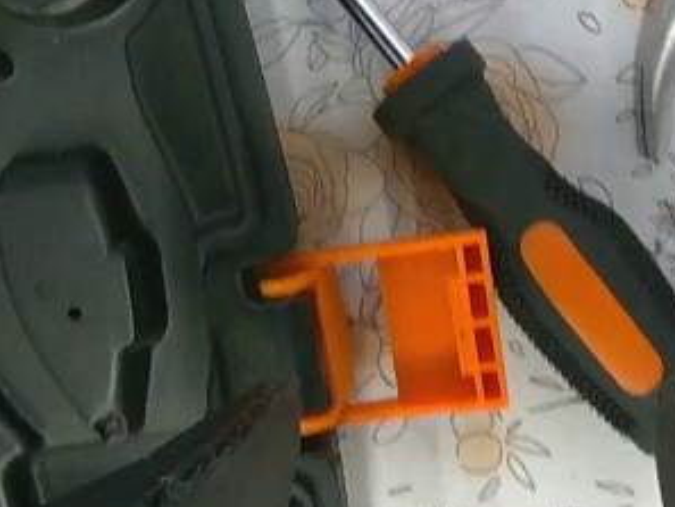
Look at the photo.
**Question:** In this picture, how far from the camera is the orange-and-black screwdriver at x=548, y=269, in meters?
**Answer:** By my estimate, the orange-and-black screwdriver at x=548, y=269 is 0.167 metres from the camera.

**Question:** Please report the distance between the lens and the orange latch at x=403, y=330. Measure in meters.
**Answer:** The camera depth at the orange latch at x=403, y=330 is 0.179 metres.

**Question:** Checking: how far is the spot at x=442, y=94 from my camera right now, in meters?
**Answer:** In camera coordinates, the spot at x=442, y=94 has a depth of 0.172 metres.

**Question:** Straight-line distance, the orange latch at x=403, y=330 to the orange-and-black screwdriver at x=548, y=269, in meters?
**Answer:** The distance separating the orange latch at x=403, y=330 and the orange-and-black screwdriver at x=548, y=269 is roughly 0.032 metres.

**Question:** I'd like the distance from the camera to the spot at x=444, y=446. Measure in meters.
**Answer:** The spot at x=444, y=446 sits 0.204 metres from the camera.

